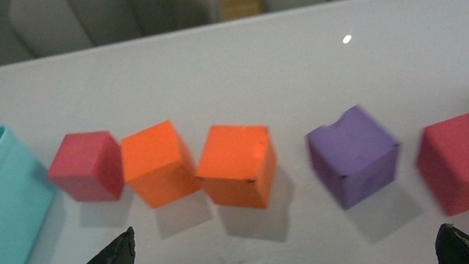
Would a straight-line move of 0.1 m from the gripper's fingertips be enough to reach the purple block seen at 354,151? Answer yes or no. no
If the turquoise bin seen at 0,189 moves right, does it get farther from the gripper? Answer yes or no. no
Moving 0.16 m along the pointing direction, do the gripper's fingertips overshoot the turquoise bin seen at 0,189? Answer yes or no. no
